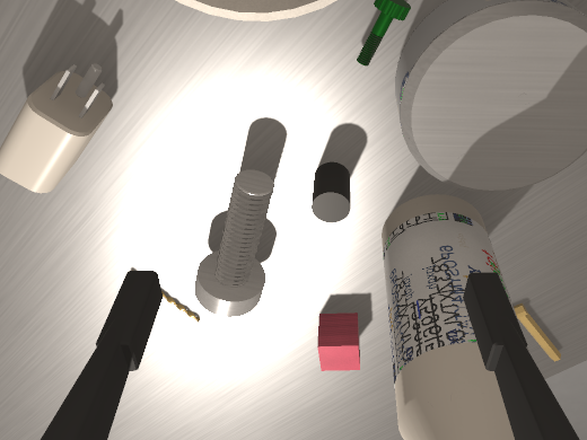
In the gripper's forward direction, the gap from the tips to the bottle measures 3 centimeters.
The distance separating the plug from the fingertips is 14 centimeters.
The distance from the fingertips to the bolt at x=237, y=251 is 12 centimeters.
Seen from the camera, the hex key lies at a depth of 31 centimeters.
